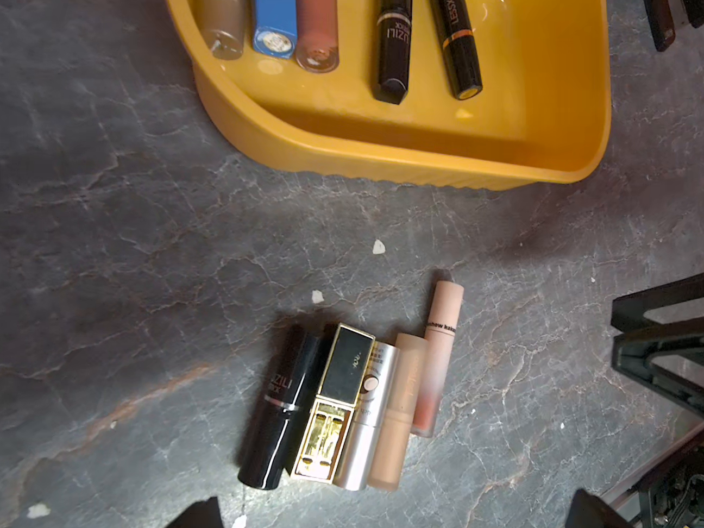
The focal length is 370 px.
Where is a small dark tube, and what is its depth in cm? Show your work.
Position in the image: (296, 376)
Opposite edges: (259, 402), (306, 416)
Apparent size = √((306 − 259)² + (416 − 402)²) = 49 px
Actual size ≈ 2.4 cm
Distance = focal length × actual size ÷ apparent size = 370 × 2.4 ÷ 49 = 18.1 cm
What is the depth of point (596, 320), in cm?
33.8
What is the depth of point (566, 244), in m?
0.318
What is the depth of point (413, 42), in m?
0.234
